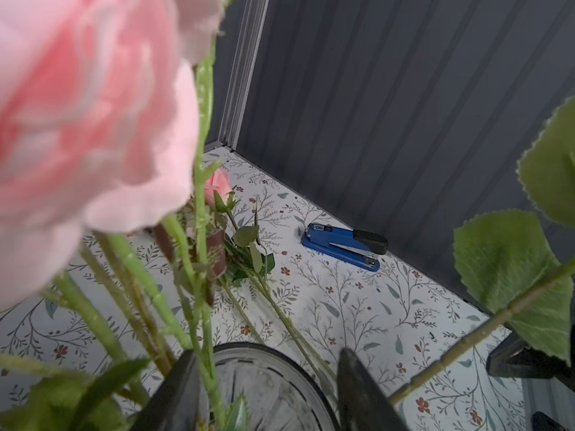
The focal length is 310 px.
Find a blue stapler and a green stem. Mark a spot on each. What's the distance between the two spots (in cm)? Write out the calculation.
Blue stapler: pixel (326, 239), depth ≈ 57.8 cm
Green stem: pixel (541, 287), depth ≈ 13.4 cm
Difference in the image plane ≈ 5.0 cm
Depth difference = 57.8 - 13.4 = 44.4 cm
Distance = √(difference in the image plane² + depth difference²) = √(5.0² + 44.4²) = 44.7 cm
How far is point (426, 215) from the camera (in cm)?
64.5
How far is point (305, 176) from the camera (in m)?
0.776
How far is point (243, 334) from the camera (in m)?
0.416
